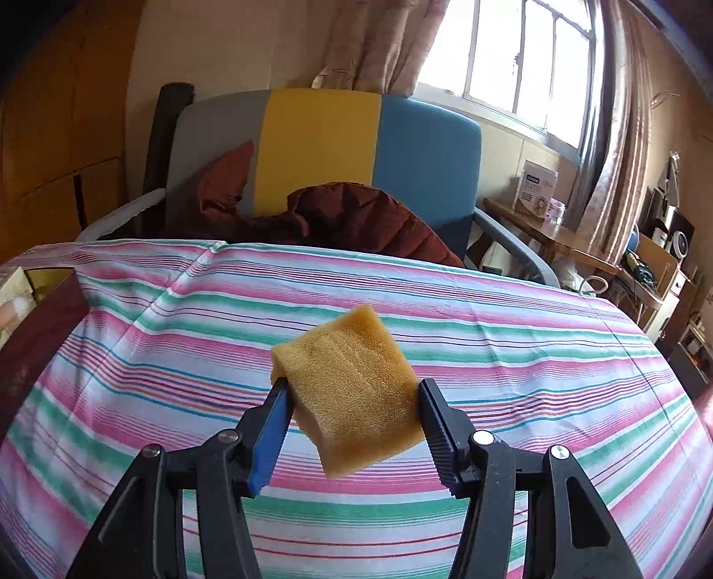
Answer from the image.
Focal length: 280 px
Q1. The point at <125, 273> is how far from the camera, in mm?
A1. Around 259 mm

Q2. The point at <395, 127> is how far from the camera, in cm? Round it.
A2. Around 72 cm

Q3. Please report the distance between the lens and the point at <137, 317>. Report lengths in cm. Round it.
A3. Around 21 cm

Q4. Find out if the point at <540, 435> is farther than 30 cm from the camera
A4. No

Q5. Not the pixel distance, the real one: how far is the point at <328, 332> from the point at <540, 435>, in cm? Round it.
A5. Around 19 cm

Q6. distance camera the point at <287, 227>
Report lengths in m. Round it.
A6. Around 0.56 m

